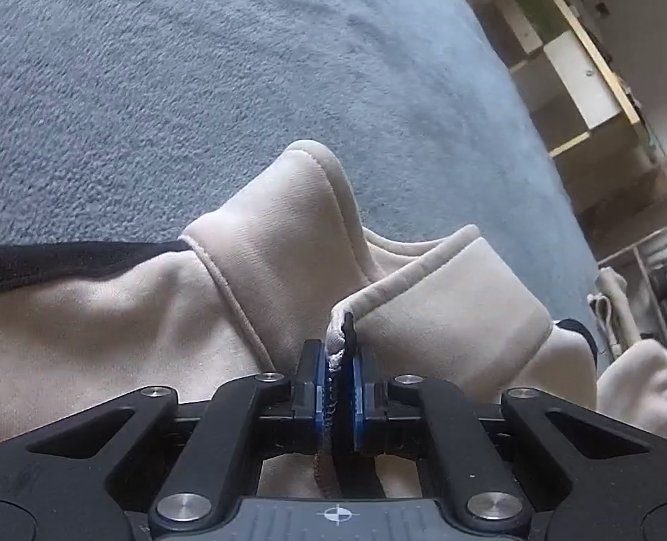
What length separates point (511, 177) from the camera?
1.567ft

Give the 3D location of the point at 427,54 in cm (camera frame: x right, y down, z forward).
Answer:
(8.6, -19.5, 43.9)

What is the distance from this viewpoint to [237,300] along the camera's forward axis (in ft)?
0.447

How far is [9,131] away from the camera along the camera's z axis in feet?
0.399

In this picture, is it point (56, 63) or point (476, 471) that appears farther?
point (56, 63)

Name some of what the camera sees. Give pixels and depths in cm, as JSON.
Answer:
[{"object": "wide bed", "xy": [72, 3], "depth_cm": 15.4}, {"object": "collar", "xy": [268, 220], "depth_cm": 14.7}]

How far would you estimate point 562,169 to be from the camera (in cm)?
123.3

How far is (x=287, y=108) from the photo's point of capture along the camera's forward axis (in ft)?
0.760

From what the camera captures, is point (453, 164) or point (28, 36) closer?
point (28, 36)

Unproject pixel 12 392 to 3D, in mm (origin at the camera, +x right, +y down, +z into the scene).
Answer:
(-67, 27, 92)

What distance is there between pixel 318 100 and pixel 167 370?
0.578ft

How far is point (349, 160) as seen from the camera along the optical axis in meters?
0.253

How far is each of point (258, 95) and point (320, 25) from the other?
11.1 cm

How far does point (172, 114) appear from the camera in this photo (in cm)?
17.5

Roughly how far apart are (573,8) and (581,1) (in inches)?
12.23

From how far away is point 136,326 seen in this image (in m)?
0.120

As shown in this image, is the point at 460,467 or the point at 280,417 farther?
the point at 280,417

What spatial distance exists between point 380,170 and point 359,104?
4.6 centimetres
